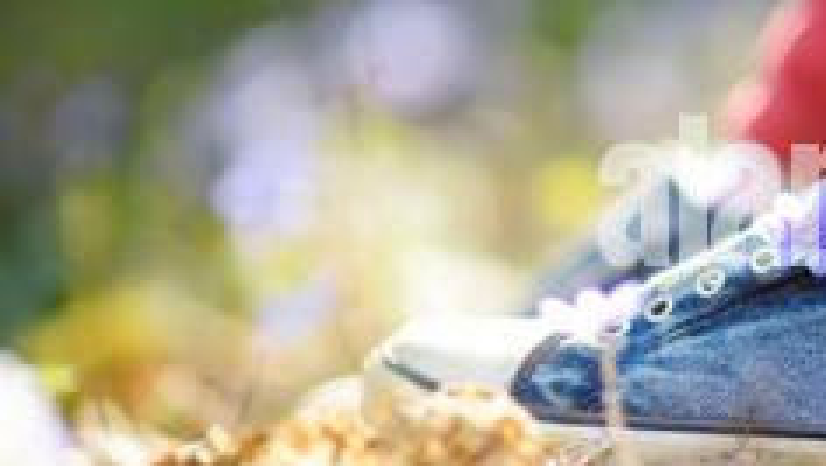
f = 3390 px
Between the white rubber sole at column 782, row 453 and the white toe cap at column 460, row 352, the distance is 8.7 centimetres.
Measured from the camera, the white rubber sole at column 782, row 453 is 83.7 centimetres away.
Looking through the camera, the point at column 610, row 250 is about 99.2 centimetres away.
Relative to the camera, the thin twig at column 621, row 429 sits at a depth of 82.4 centimetres.
